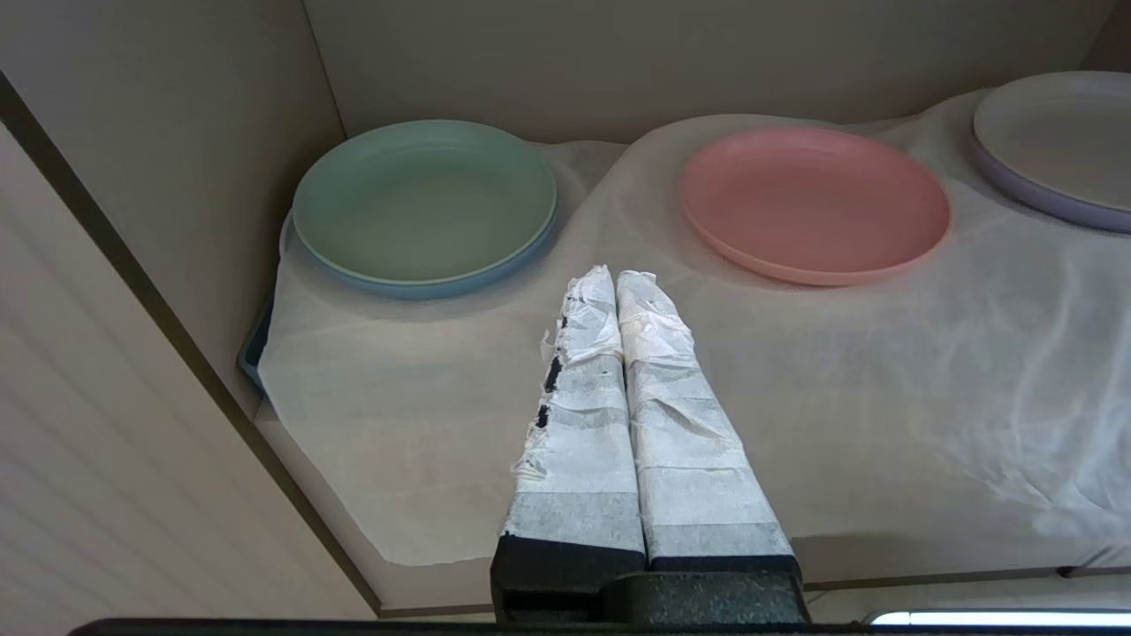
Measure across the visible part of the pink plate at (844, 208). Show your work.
Physical size ≈ 19.6 cm
Edges: (681, 198), (950, 215)
Size in pixels = √((950 - 681)² + (215 - 198)²) = 270 px
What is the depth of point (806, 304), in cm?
39.4
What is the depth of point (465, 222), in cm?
45.5
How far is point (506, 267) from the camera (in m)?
0.403
